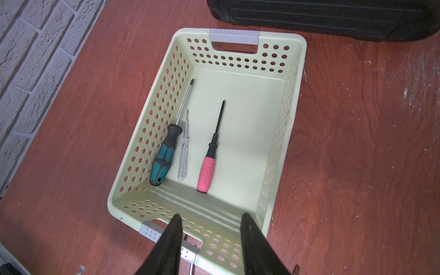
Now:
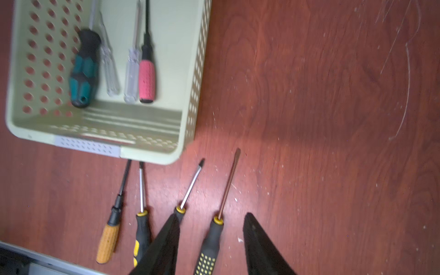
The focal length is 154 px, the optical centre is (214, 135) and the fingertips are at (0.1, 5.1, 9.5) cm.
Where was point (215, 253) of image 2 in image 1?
out of view
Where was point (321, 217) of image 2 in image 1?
out of view
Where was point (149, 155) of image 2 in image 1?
[218, 270]
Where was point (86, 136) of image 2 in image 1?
[159, 221]
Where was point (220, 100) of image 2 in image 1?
[280, 207]
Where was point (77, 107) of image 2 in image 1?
[152, 185]
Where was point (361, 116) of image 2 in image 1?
out of view
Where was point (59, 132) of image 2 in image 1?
[143, 219]
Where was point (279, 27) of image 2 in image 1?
[342, 150]
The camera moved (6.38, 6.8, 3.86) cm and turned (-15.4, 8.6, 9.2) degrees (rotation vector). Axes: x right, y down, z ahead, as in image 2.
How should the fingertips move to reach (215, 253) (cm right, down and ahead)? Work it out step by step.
In image 1: out of view, so can't triangulate
Estimated depth ≈ 21.0 cm
Right of the camera ≈ 0.1 cm
Down from the camera ≈ 14.9 cm
From the fingertips = (right, down, depth) - fingertips = (0.1, 14.9, 21.0) - (0.1, 5.1, 9.5) = (0.0, 9.8, 11.5) cm
If I closed now, would that point be between the fingertips? no
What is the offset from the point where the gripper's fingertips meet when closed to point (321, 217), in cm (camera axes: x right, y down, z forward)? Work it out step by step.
In image 1: out of view, so can't triangulate
Estimated depth ≈ 21.4 cm
Right of the camera ≈ 14.9 cm
Down from the camera ≈ 10.5 cm
From the fingertips = (right, down, depth) - fingertips = (14.9, 10.5, 21.4) - (0.1, 5.1, 9.5) = (14.8, 5.4, 11.9) cm
If I closed now, would that point be between the fingertips? no
